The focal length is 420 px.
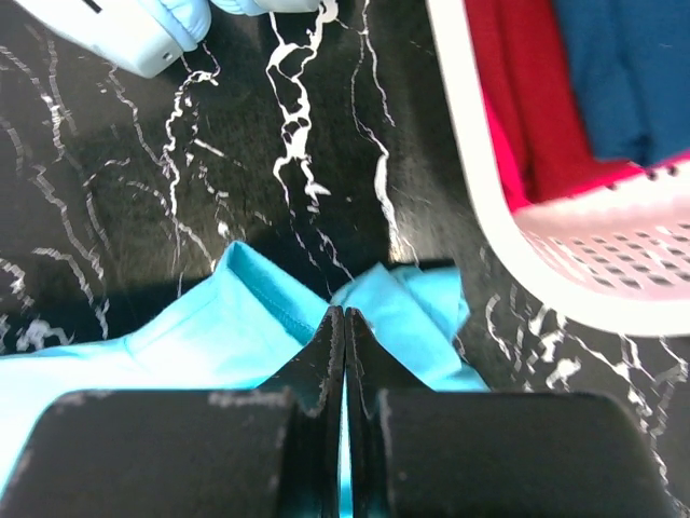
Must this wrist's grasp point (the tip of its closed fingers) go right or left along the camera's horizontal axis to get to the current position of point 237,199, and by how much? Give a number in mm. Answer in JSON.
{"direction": "left", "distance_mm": 60}

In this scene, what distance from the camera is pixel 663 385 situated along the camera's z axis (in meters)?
0.256

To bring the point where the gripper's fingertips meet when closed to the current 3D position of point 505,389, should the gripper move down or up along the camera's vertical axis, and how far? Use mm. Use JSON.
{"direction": "down", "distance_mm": 58}

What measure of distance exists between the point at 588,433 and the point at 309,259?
21.4 centimetres

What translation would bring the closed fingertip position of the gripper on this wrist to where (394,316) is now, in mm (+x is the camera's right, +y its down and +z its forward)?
(26, 10, 81)

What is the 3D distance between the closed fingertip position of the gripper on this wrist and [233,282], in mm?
88

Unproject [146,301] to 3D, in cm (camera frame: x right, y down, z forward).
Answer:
(-12.1, 2.3, 24.9)

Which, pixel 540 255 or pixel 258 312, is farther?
pixel 258 312

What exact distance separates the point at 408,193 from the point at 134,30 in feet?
0.474

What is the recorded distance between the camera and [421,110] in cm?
22.2

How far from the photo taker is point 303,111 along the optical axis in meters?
0.224

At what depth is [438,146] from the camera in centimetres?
22.6

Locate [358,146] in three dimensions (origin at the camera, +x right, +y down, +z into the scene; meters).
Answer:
(0.005, -0.063, 0.227)

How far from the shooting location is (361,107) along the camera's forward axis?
22.2 centimetres

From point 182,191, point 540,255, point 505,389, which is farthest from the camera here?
point 505,389

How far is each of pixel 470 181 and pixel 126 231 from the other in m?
0.194

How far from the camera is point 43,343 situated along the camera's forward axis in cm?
25.7

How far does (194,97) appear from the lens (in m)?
0.223

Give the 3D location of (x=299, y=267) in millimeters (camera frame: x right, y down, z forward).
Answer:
(-29, 2, 243)

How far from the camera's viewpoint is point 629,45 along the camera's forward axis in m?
0.156

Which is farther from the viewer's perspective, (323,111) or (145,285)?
(145,285)

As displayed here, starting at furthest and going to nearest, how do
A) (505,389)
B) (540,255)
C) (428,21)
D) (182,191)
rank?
(505,389) → (182,191) → (428,21) → (540,255)

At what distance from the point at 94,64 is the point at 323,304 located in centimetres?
17.5

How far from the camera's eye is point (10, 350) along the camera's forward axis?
0.846ft

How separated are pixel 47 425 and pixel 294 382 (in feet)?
0.175

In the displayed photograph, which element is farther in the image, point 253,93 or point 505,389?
point 505,389

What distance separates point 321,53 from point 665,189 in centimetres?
19.6
